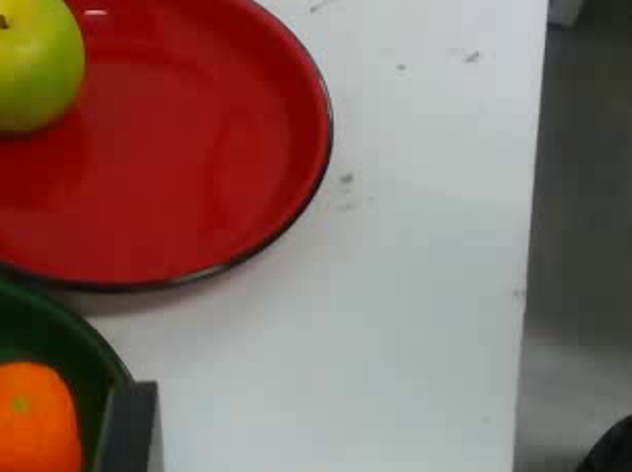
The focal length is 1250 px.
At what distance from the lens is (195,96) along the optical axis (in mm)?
735

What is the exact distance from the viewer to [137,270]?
656 millimetres

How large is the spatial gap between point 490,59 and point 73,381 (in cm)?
34.9

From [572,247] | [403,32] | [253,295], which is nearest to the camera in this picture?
[253,295]

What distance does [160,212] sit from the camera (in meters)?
0.682

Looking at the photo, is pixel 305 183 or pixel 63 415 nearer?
pixel 63 415

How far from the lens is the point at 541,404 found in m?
1.590

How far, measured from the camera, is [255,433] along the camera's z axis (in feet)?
2.002

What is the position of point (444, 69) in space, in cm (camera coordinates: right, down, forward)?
(7.9, -10.3, 78.3)

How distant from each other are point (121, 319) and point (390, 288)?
0.478 feet

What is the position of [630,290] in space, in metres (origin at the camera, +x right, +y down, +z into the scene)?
(0.422, 0.075, 1.725)

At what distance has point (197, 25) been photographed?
29.79 inches

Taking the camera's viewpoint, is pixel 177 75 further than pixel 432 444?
Yes

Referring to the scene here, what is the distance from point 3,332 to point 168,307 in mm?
88

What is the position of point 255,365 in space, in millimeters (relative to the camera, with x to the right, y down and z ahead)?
(-30, 66, 634)

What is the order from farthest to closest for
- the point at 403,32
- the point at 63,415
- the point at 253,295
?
the point at 403,32
the point at 253,295
the point at 63,415

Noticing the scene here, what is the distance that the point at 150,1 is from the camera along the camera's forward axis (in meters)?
0.761

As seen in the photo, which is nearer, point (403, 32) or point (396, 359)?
point (396, 359)

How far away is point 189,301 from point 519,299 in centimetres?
17.8

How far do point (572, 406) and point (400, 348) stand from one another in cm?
99.5

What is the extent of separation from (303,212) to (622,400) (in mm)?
1055

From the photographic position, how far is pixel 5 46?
0.657 meters

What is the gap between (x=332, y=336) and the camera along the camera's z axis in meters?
0.651
